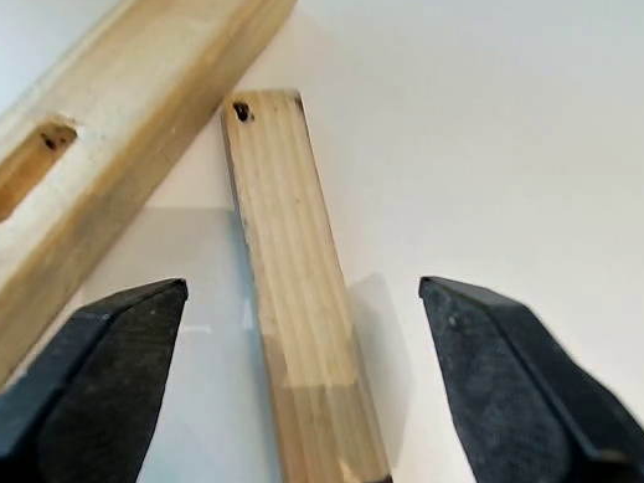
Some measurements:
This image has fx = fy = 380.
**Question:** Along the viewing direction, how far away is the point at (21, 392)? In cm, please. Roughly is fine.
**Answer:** Maybe 5 centimeters.

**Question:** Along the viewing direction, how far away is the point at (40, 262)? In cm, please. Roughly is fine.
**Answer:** Maybe 9 centimeters.

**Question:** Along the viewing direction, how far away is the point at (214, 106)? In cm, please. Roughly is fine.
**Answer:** Maybe 14 centimeters.

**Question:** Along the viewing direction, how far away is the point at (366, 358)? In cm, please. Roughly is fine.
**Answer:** Maybe 11 centimeters.

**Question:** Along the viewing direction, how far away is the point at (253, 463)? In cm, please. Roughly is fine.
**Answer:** Maybe 10 centimeters.

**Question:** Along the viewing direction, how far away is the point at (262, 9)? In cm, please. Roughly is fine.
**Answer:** Maybe 14 centimeters.

